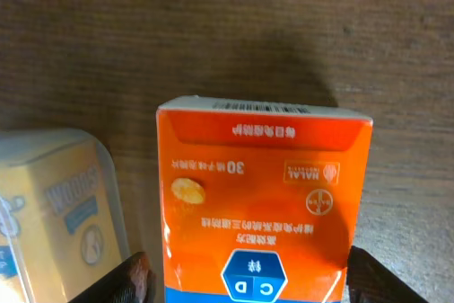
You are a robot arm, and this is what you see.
The sideways correction needed to align the end effector with the orange box near (262, 225) is 0.009 m to the right.
The gripper's vertical error to the orange box near (262, 225), expressed in its own frame, is 0.011 m up.
Only counting the approach direction, the orange box near (262, 225) is forward of the fingertip plane by 0.009 m.
